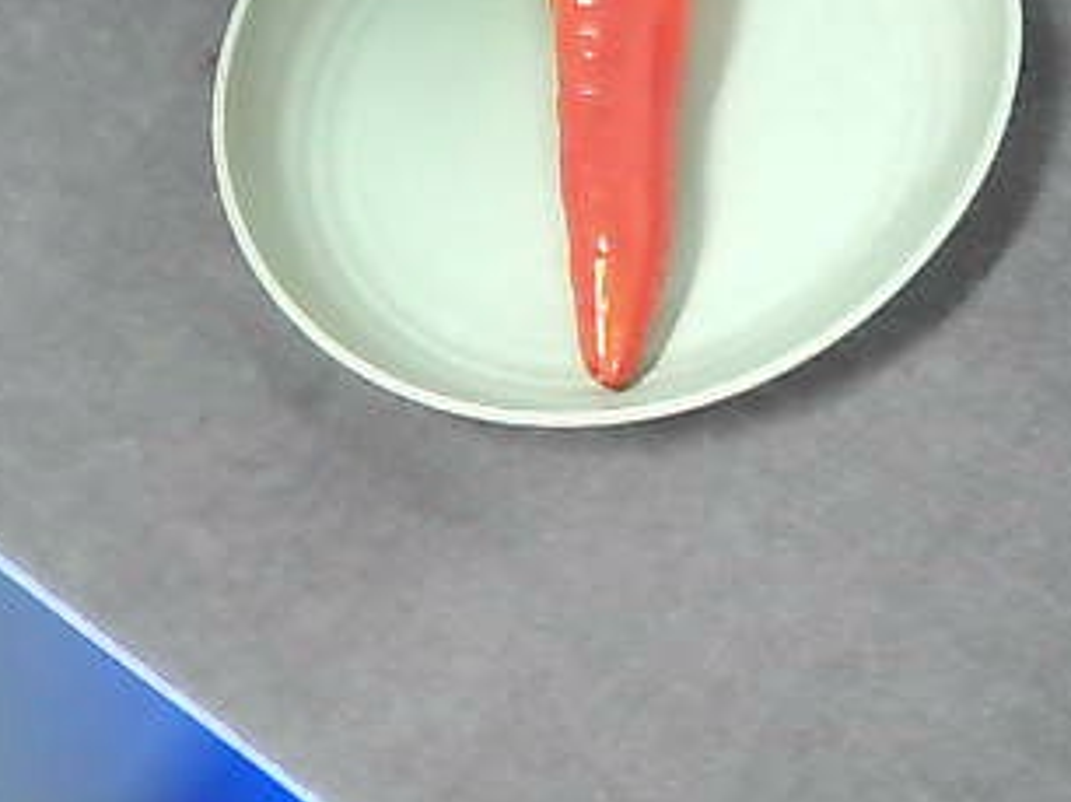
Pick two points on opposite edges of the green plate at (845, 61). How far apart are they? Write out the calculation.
Real size ≈ 19.5 cm
Edge pixels: (211, 126), (1012, 103)
Size in pixels = √((1012 - 211)² + (126 - 103)²) = 801 px
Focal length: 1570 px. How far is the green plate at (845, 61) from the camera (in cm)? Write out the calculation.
Distance from the camera = focal length × real size / size in pixels = 1570 × 19.5 / 801 = 38.2 cm
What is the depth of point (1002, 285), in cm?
37.5
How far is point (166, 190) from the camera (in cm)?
43.4
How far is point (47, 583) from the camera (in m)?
0.405
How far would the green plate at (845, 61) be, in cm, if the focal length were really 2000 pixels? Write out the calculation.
Distance from the camera = focal length × real size / size in pixels = 2000 × 19.5 / 801 = 48.7 cm
